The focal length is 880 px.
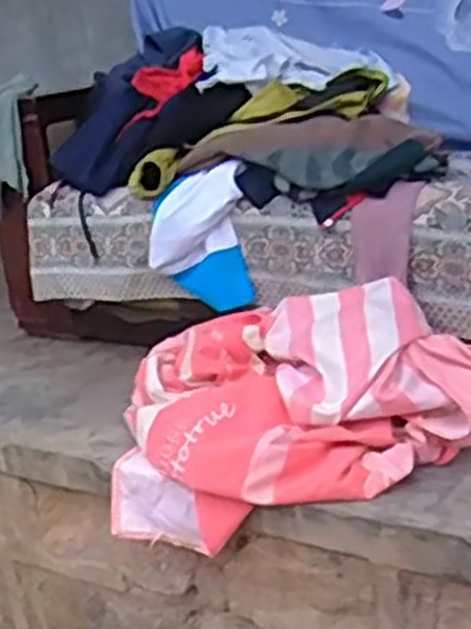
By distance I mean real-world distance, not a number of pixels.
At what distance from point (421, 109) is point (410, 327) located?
0.720m

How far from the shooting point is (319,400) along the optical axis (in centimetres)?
122.8

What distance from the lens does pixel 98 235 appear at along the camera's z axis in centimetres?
170.7

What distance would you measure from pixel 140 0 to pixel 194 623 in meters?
1.582

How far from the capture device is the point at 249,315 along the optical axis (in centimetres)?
151.4

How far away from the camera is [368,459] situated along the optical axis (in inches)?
46.65

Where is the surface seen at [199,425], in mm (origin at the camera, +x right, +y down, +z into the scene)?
(-52, 159, 1249)

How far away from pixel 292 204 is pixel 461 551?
2.172 feet

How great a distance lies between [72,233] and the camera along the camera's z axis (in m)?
1.741

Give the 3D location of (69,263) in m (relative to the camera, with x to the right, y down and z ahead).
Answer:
(-0.334, -0.102, 1.751)

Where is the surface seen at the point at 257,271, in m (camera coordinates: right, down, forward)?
(0.037, -0.074, 1.538)

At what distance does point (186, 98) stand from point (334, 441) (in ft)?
2.574

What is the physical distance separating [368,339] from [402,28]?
36.53 inches

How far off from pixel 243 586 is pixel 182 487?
0.582 ft

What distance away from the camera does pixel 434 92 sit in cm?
181.5

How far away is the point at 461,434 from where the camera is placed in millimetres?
1199

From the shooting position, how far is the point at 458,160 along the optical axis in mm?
1692

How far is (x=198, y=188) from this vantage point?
1566 millimetres
